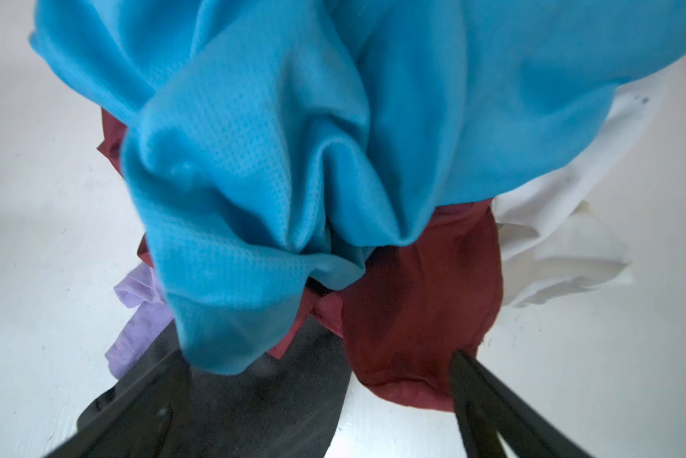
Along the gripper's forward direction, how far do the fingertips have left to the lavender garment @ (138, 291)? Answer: 9.6 centimetres
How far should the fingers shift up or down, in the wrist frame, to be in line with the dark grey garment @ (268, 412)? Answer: Down 10.9 centimetres
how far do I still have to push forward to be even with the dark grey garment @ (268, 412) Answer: 4.5 centimetres
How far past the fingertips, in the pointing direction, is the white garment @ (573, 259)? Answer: 5.9 centimetres
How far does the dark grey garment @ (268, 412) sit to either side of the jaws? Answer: Left 3.1 centimetres
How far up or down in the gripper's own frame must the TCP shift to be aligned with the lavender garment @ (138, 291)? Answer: Down 5.4 centimetres
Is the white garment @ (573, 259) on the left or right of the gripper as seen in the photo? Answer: Right
